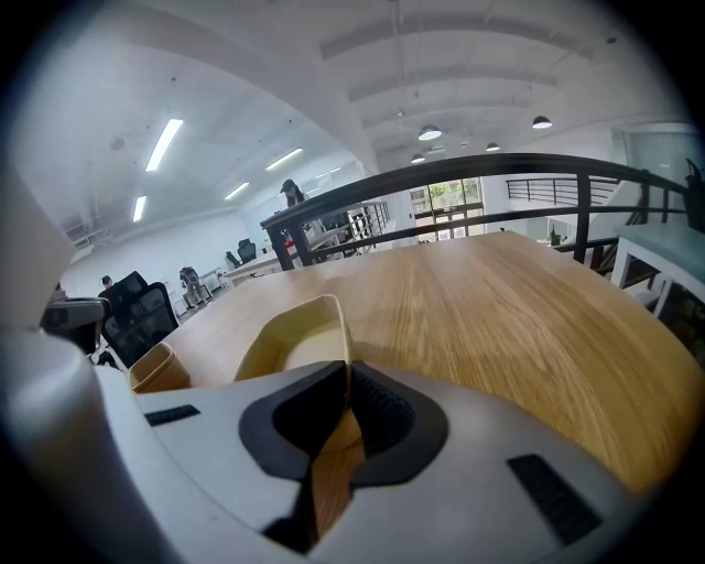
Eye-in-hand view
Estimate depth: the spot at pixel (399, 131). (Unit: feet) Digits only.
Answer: 13.8
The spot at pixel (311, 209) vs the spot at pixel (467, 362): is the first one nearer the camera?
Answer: no
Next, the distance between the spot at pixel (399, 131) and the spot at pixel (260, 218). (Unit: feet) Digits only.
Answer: 19.0
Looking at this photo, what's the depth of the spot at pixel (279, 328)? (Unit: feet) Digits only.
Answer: 0.6
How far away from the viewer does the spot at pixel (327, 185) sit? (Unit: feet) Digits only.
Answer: 16.7
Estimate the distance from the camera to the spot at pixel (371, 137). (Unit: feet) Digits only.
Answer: 14.7
